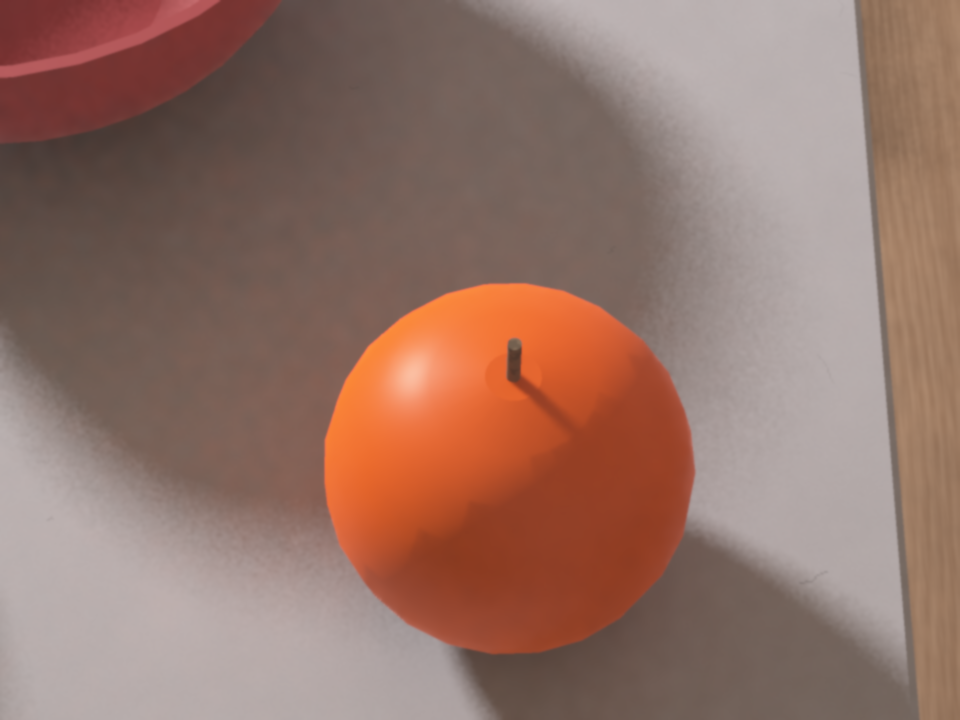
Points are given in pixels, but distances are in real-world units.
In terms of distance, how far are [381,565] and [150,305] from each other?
0.343 feet

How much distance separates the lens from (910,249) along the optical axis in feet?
5.02

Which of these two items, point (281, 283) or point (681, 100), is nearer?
point (281, 283)

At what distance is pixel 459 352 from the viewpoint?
332mm

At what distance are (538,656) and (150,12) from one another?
0.18 meters

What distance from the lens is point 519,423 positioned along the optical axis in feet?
1.06

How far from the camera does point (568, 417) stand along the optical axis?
32.5 centimetres

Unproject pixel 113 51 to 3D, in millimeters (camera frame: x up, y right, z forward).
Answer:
(60, -72, 376)

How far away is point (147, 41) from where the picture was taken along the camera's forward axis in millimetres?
378

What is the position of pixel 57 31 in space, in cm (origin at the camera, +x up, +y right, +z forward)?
(7.7, -9.9, 44.8)

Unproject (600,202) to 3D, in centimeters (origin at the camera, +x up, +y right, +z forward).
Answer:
(3.5, 2.7, 42.7)

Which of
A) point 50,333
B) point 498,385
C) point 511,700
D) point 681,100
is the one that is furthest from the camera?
point 681,100

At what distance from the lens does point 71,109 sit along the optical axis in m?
0.39

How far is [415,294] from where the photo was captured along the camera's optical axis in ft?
1.36

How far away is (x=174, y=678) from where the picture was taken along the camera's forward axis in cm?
36.4

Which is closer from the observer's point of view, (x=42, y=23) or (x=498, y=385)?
(x=498, y=385)

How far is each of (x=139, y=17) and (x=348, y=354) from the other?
10.6cm

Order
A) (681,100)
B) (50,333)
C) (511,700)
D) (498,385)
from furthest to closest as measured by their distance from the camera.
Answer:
(681,100) → (50,333) → (511,700) → (498,385)

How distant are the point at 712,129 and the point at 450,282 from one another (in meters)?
0.07

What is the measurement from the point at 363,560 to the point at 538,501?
0.04 meters

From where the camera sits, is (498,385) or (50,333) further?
(50,333)

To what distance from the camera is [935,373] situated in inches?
57.76

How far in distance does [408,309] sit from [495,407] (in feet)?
0.30
